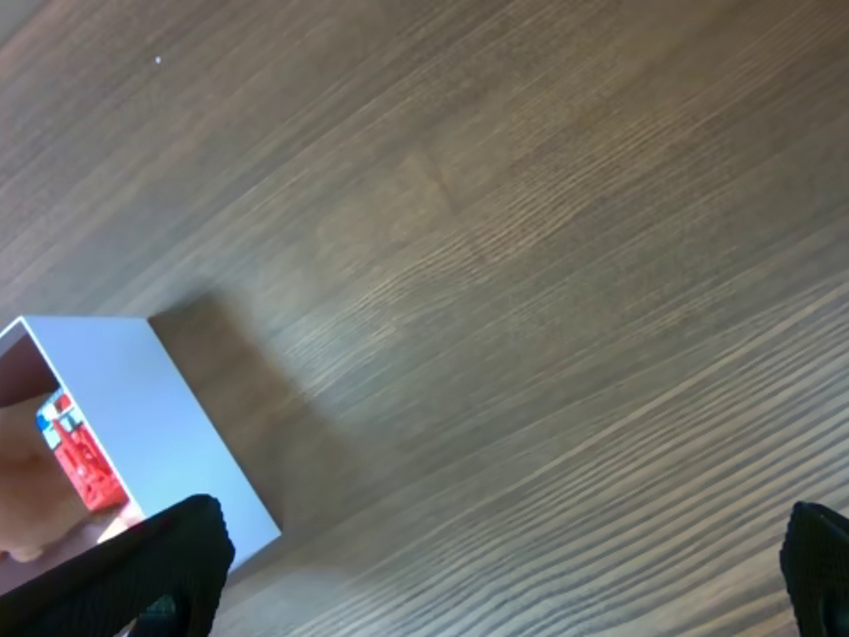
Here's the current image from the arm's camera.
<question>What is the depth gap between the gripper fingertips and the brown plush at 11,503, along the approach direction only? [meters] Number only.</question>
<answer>0.202</answer>
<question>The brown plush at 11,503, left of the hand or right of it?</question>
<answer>left</answer>
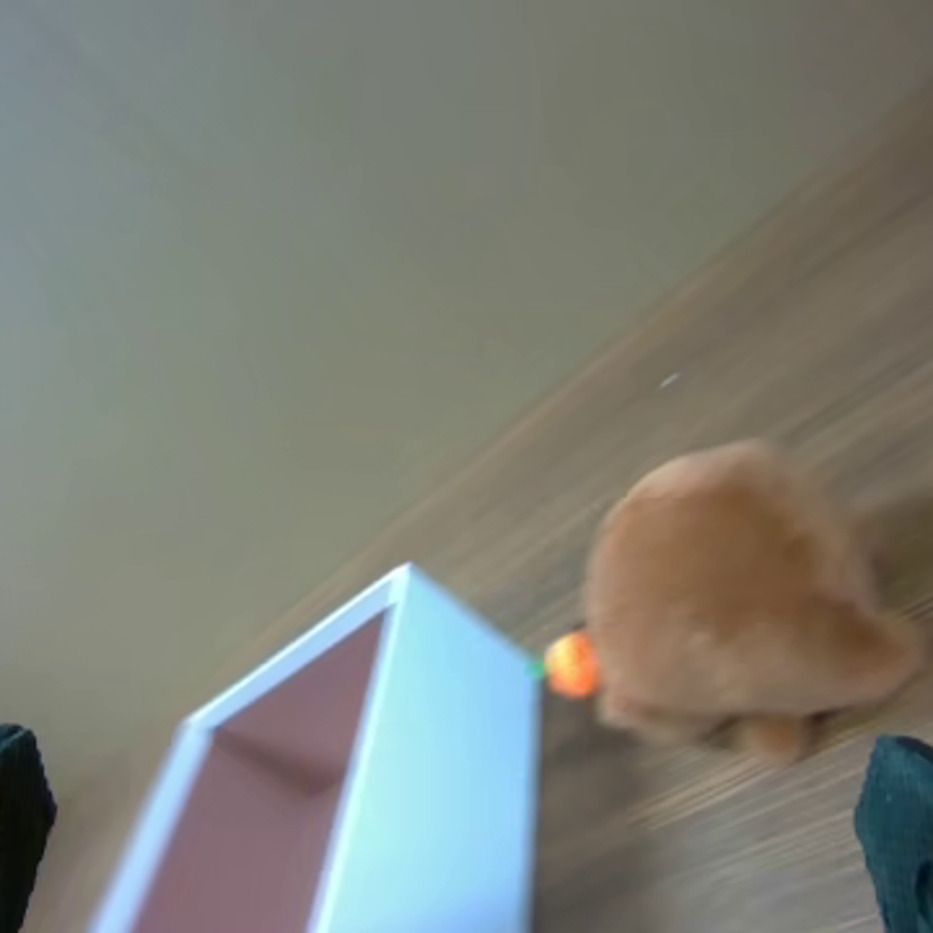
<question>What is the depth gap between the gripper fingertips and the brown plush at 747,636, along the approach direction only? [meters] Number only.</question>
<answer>0.137</answer>
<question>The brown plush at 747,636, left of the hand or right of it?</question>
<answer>right</answer>
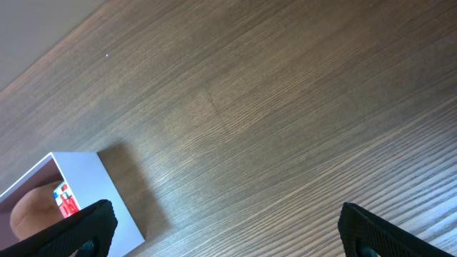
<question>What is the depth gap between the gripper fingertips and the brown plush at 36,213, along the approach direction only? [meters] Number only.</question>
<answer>0.201</answer>
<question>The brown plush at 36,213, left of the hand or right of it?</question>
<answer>left</answer>
